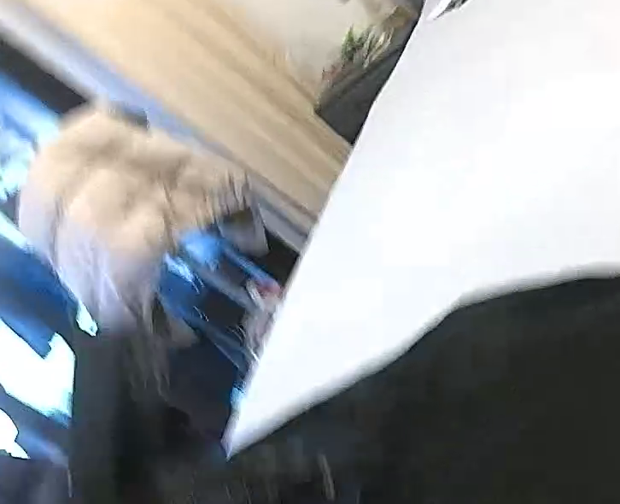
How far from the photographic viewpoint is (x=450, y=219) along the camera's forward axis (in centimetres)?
48.2

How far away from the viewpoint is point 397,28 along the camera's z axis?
1846mm

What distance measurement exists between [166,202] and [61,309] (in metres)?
0.482

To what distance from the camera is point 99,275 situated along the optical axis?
1.244 metres

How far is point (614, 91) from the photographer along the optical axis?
1.367 feet

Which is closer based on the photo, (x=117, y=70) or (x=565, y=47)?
(x=565, y=47)

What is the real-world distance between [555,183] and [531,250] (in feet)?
0.245

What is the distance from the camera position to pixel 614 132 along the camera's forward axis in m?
0.375

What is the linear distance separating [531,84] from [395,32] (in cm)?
140.2

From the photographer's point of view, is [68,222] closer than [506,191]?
No

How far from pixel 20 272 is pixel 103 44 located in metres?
0.779

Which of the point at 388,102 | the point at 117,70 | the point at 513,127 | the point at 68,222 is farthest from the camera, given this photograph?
the point at 117,70

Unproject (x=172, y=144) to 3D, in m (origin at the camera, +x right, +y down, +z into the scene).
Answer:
(-0.364, -0.289, 1.323)

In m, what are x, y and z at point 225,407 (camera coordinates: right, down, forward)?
(-0.290, 0.496, 1.672)

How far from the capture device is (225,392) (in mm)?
1693

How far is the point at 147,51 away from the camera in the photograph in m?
1.706

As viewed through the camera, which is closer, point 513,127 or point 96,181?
point 513,127

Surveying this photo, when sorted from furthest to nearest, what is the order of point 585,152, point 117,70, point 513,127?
point 117,70, point 513,127, point 585,152

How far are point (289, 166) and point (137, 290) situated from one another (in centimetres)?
81.5

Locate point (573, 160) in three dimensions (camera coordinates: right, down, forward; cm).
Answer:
(21.0, -8.6, 39.3)

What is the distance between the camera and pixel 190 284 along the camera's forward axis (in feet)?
5.256

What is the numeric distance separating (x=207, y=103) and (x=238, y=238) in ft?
2.012

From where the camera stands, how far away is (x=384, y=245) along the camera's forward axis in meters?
0.559
